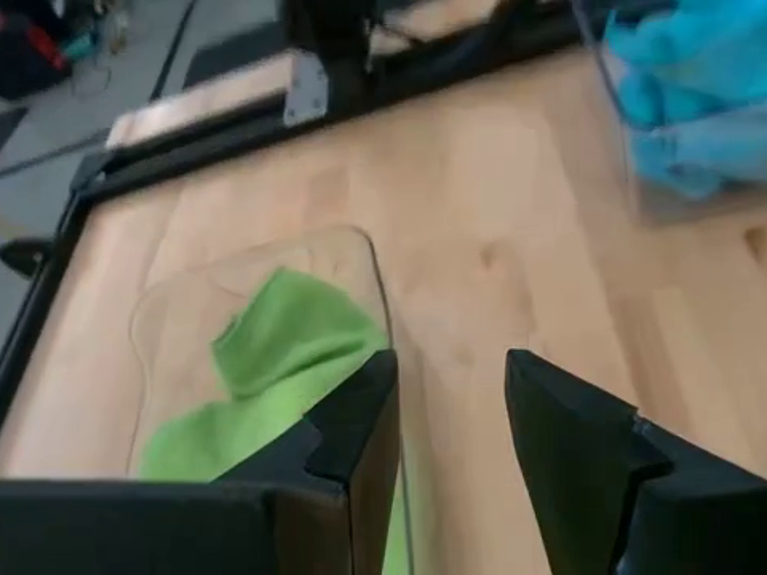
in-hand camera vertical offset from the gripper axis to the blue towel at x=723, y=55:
up by 8 cm
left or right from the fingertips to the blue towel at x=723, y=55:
right
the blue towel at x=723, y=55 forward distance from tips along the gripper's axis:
23 cm
